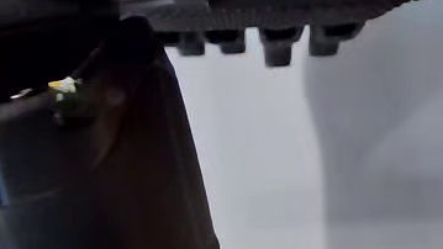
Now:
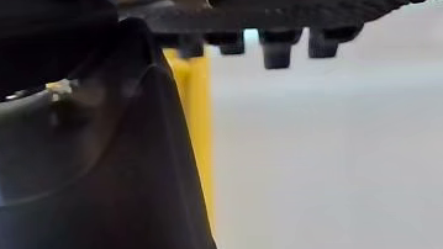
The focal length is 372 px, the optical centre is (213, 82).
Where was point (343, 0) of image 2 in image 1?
on the gripper
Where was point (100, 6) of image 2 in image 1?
on the gripper
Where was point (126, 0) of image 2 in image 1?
on the gripper
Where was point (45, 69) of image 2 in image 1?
on the gripper
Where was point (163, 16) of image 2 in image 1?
on the gripper
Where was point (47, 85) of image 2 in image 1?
on the gripper
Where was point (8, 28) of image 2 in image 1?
on the gripper
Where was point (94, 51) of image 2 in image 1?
on the gripper
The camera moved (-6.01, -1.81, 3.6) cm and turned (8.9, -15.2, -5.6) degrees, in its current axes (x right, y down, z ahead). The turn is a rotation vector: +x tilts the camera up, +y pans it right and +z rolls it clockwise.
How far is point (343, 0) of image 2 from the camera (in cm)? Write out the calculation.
Match in image 1: it moves with the camera, so can't triangulate
Depth by eye ≈ 7.6 cm
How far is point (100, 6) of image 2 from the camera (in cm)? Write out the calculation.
Match in image 1: it moves with the camera, so can't triangulate
Depth by eye ≈ 6.5 cm
